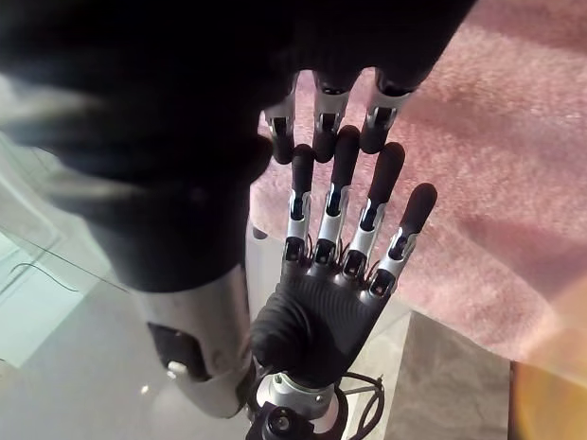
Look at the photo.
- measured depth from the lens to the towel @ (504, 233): 22.9 cm
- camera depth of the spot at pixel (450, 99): 18.9 cm
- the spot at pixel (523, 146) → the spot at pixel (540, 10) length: 7.7 cm
